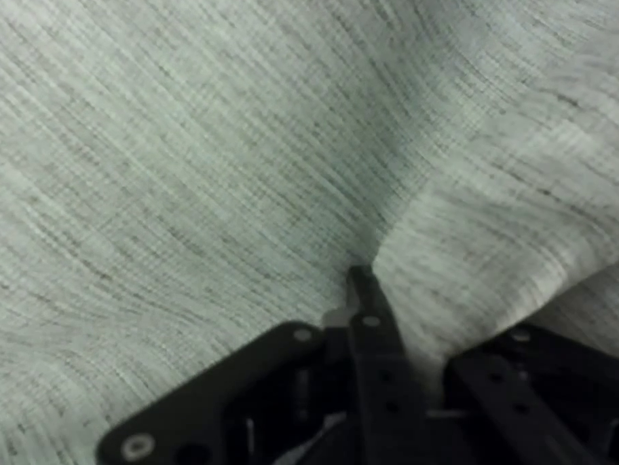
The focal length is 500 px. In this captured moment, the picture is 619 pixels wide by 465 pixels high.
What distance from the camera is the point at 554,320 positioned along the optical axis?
150 millimetres

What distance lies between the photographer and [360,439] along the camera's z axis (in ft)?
0.267

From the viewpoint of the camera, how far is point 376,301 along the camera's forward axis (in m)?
0.138

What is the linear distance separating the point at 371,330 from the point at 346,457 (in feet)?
0.134

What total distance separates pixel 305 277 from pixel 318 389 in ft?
0.206

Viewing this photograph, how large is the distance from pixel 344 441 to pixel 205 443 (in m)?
0.025

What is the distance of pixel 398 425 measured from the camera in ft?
0.277

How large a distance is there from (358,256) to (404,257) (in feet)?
0.147

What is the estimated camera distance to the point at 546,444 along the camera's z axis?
79 mm

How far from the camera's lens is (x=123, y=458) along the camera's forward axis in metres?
0.081

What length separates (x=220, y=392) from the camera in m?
0.098

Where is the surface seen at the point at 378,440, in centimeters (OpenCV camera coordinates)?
(1.1, 3.3, 7.9)

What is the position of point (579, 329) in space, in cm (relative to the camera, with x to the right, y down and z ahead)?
(7.7, 2.8, 14.8)

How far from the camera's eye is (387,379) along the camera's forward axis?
0.098 m

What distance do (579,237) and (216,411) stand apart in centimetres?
9.6

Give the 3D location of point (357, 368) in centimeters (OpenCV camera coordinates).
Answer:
(1.0, 2.8, 10.2)

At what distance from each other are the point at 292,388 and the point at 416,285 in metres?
0.042

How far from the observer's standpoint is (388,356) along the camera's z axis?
107mm
